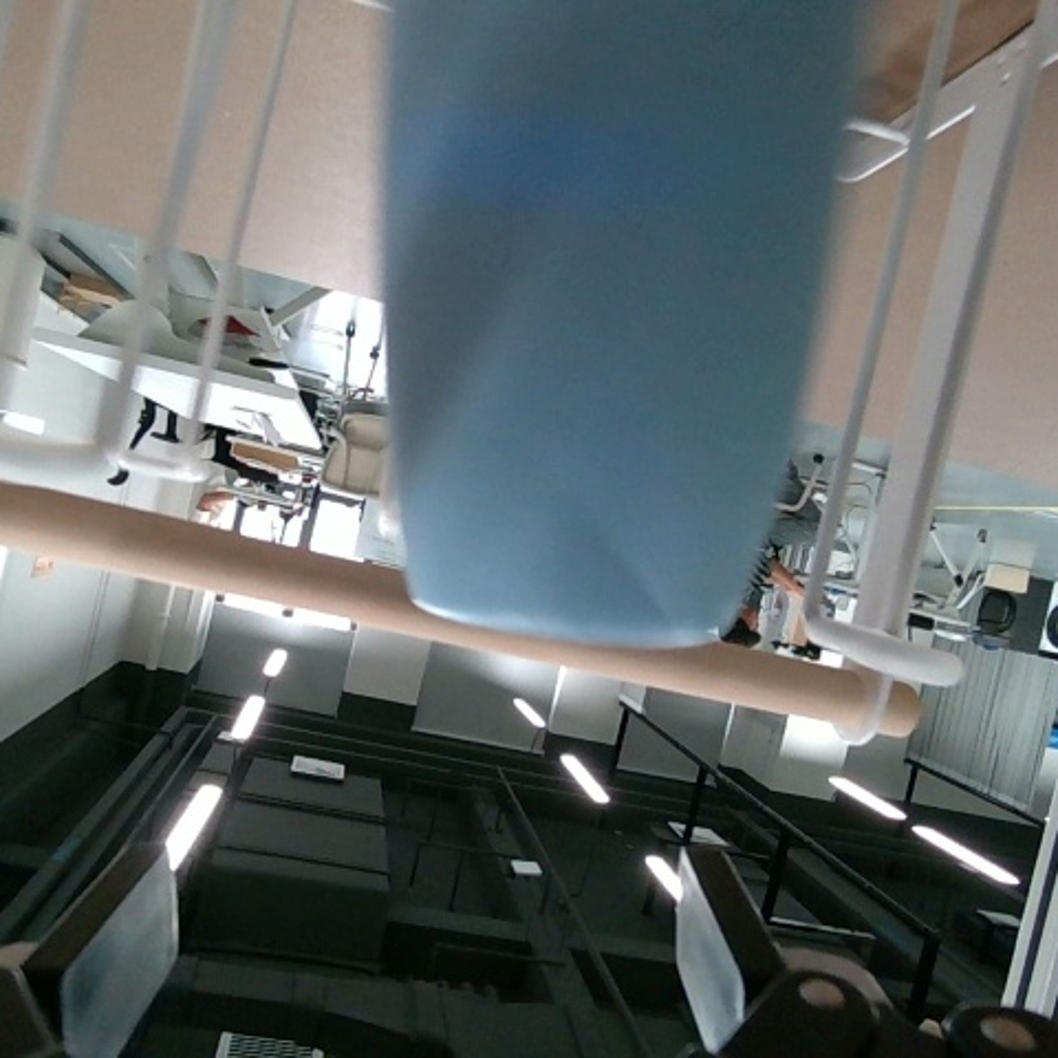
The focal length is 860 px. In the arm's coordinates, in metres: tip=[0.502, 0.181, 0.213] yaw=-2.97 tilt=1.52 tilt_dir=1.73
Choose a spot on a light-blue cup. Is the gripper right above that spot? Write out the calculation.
Light-blue cup: pixel (602, 333)
Where the gripper would land: above the image
Gap right in the image ≈ 0.007 m
Gap up in the image ≈ 0.027 m (as if seen from straight overhead; perspective puts the point's pixel below the landing spot)
Image right, in the arm's axes = (cos(yaw), sin(yaw)) = (cos(-2.97), sin(-2.97)) = (-0.985, -0.171)
Image up, in the arm's axes = (-sin(yaw), cos(yaw)) = (0.171, -0.985)
Move = gap right × image right + gap up × image up = 0.007 × (-0.985, -0.171) + 0.027 × (0.171, -0.985) = (-0.002, -0.028) m
Goal = tip + move = (0.502, 0.181) + (-0.002, -0.028) = (0.500, 0.153) m
Length of the move = √((-0.002)² + (-0.028)²) = 0.028 m
Lined up (within 0.02 m)? 0.028 ≥ 0.02, so no
